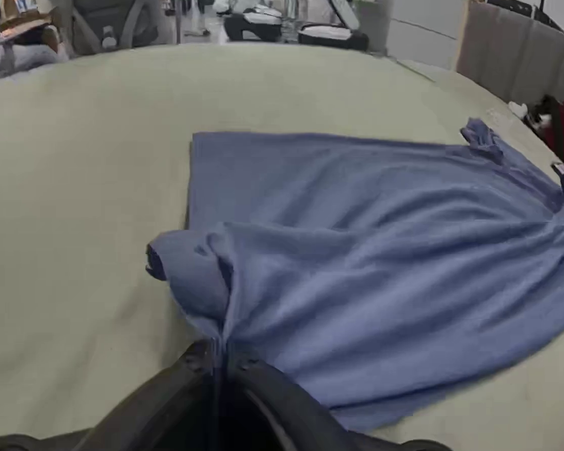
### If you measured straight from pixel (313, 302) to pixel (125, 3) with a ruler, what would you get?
117.0cm.

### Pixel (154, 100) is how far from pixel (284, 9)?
382.7cm.

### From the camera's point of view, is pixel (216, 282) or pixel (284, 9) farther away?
Pixel (284, 9).

